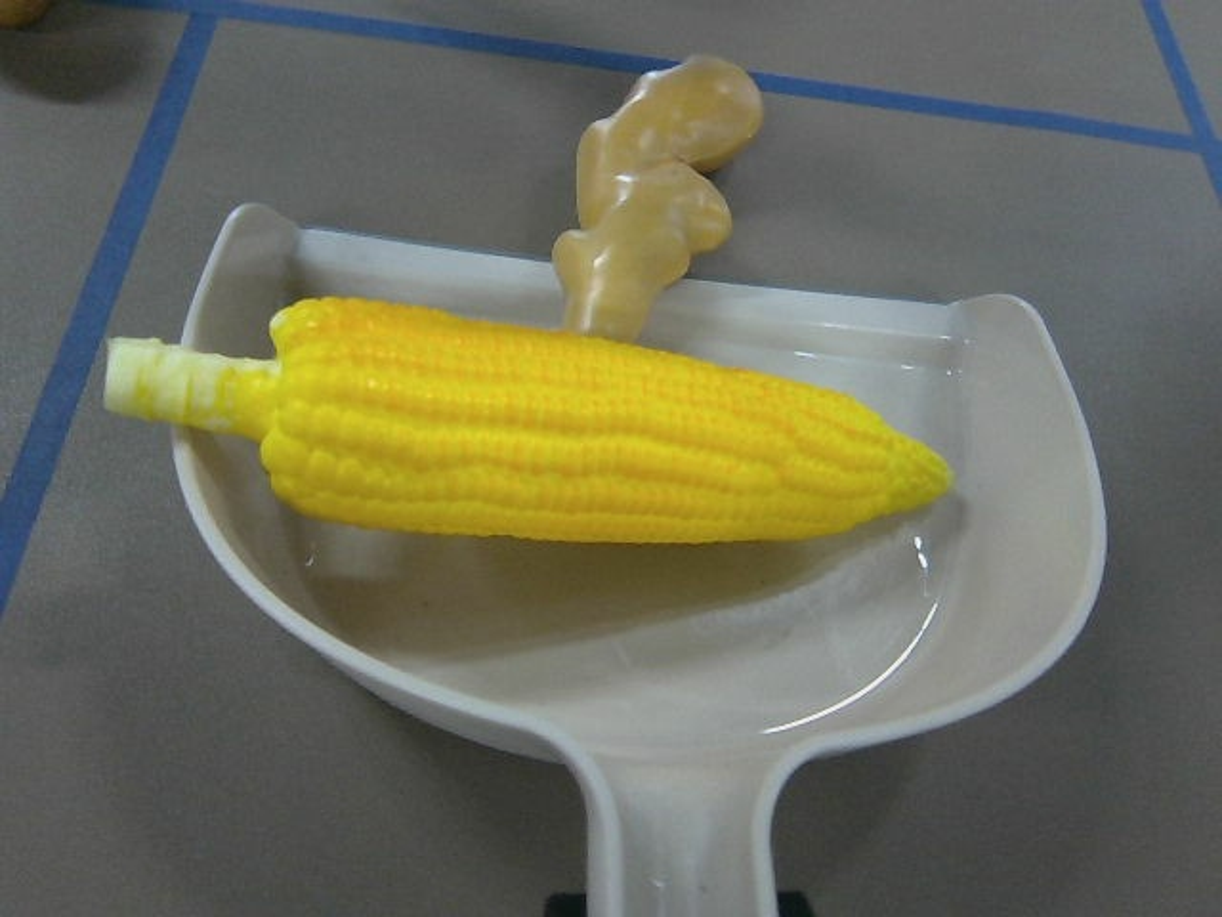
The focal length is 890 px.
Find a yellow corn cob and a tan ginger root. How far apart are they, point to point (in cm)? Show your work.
Yellow corn cob: pixel (413, 419), depth ≈ 18.0 cm
Tan ginger root: pixel (652, 211), depth ≈ 26.4 cm
Gap in the image plane ≈ 8.4 cm
Depth gap = 26.4 - 18.0 = 8.4 cm
Straight-line distance = √(gap in the image plane² + depth gap²) = √(8.4² + 8.4²) = 11.9 cm
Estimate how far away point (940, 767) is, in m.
0.229
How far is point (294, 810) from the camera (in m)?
0.205
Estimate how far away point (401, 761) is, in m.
0.213
